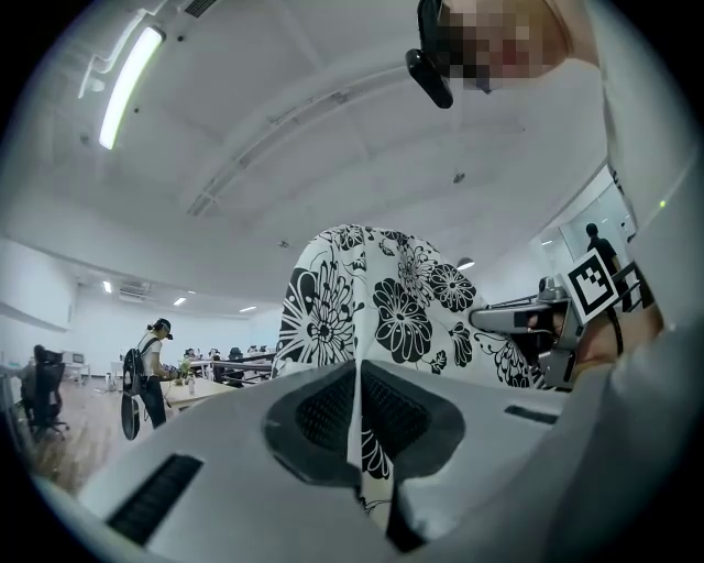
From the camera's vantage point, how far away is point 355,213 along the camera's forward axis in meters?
3.578

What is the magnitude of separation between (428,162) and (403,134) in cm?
76.7

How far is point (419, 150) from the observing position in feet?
7.103

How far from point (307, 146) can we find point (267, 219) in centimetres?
181.6

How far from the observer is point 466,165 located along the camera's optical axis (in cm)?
241.5

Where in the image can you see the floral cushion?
(385, 309)

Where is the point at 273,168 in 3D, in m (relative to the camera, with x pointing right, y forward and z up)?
(-1.201, 2.098, 1.680)

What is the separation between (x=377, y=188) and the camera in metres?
2.934

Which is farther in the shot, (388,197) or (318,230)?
(318,230)

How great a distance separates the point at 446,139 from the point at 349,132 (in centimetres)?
152.9

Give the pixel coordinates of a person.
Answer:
[149,370]

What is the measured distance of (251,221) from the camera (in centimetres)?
310.2

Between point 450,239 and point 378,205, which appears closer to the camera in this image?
point 378,205

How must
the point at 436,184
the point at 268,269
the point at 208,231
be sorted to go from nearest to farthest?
the point at 208,231
the point at 436,184
the point at 268,269

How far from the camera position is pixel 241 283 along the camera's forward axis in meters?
2.993

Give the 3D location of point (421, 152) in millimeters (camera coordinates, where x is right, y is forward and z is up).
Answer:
(1118, 2208, 2084)

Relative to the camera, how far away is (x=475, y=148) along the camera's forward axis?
204.6 centimetres

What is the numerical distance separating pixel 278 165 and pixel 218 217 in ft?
5.442

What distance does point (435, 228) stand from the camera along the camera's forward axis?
4.530m
